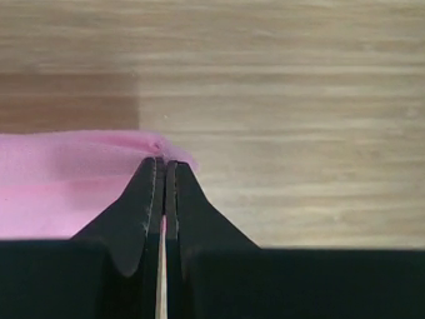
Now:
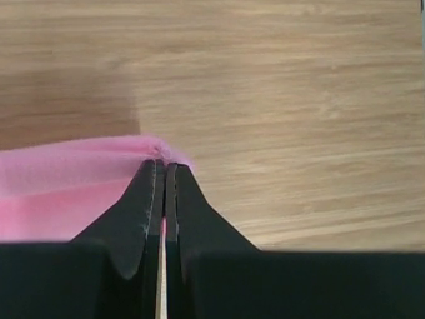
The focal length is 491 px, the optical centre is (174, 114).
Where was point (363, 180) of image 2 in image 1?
out of view
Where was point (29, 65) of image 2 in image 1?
out of view
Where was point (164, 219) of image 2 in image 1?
on the gripper
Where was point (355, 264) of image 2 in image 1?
on the gripper
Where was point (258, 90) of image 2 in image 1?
out of view
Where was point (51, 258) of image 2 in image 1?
on the gripper
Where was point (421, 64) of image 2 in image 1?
out of view
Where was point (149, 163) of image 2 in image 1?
on the gripper
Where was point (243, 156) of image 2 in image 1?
out of view
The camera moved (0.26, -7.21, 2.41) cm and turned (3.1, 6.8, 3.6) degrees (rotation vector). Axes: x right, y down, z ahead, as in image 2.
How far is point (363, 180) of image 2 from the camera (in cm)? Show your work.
In image 1: out of view, so can't triangulate
Depth: about 24.6 cm
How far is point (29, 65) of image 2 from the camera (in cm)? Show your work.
In image 1: out of view, so can't triangulate
Depth: about 20.7 cm
